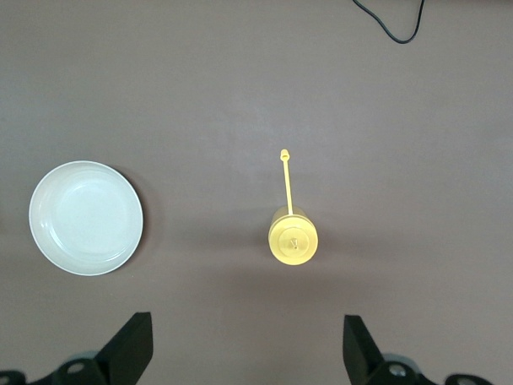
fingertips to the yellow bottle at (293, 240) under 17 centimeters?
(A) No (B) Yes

A

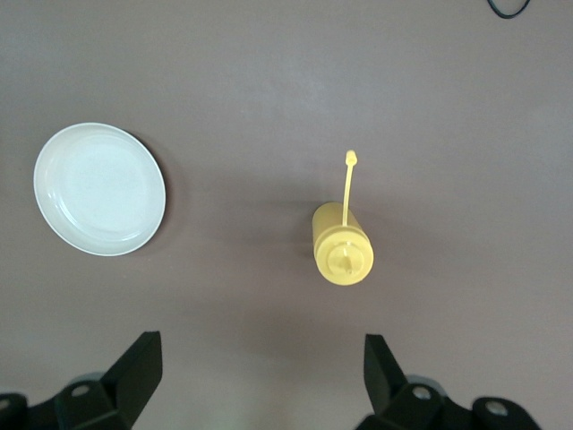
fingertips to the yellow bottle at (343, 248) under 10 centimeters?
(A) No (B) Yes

A

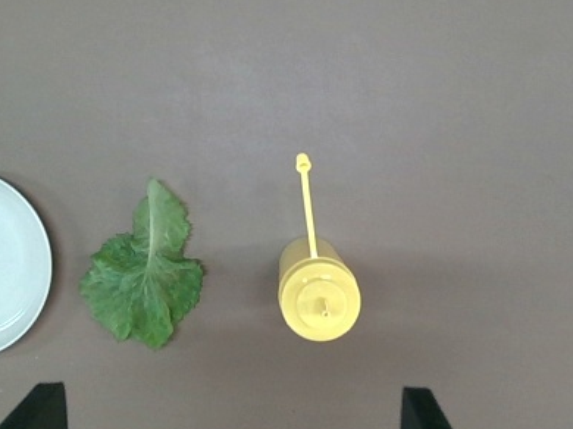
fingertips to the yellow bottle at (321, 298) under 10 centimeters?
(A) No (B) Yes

A

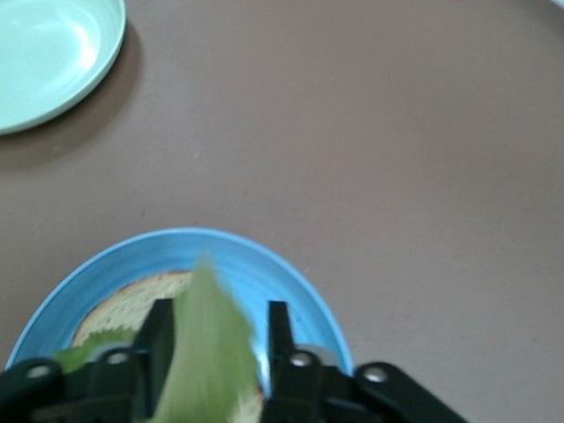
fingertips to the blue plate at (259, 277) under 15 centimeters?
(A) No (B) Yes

B

